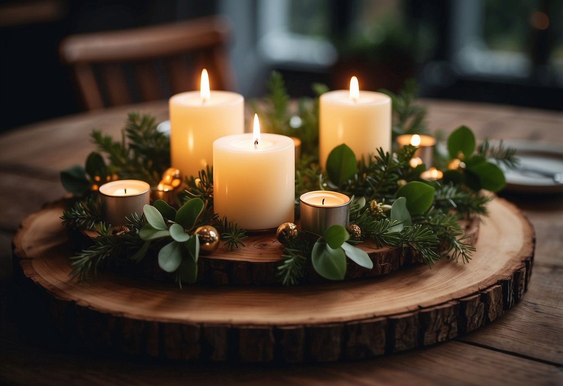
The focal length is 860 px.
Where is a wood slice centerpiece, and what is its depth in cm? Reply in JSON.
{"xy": [281, 308], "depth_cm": 72.8}
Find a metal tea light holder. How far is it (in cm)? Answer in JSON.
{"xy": [324, 210], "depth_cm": 76.4}
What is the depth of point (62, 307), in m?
0.739
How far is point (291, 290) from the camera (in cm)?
75.9
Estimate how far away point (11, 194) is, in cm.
106.5
